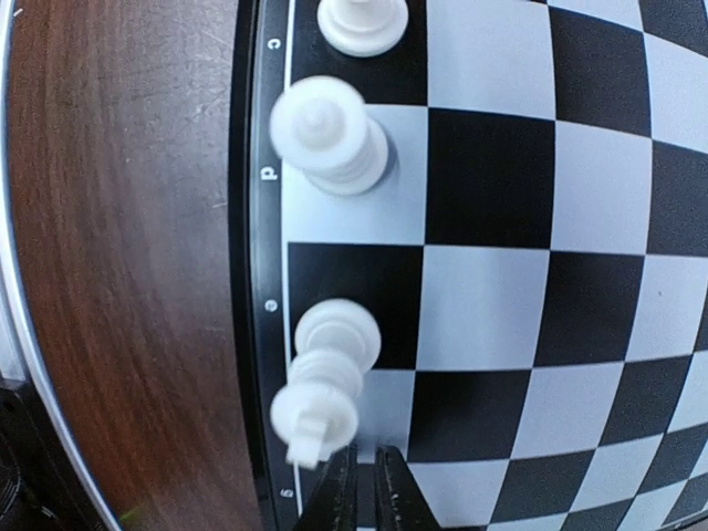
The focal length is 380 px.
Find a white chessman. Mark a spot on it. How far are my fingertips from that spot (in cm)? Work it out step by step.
Where the fingertips would meet: pixel (366, 464), depth ≈ 9.2 cm
White chessman: pixel (325, 135), depth ≈ 4.4 cm
Ahead = object depth − fingertip depth = 4.4 − 9.2 = -4.8 cm
Right of the fingertips ≈ -0.6 cm
Down from the fingertips ≈ -7.0 cm
Total distance = √(ahead² + right² + down²) = √((-4.8)² + (-0.6)² + (-7.0)²) = 8.5 cm
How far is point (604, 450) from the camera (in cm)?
9.5
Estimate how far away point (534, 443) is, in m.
0.094
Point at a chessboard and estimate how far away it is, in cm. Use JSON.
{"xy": [524, 253], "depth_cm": 8.4}
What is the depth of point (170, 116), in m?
0.097
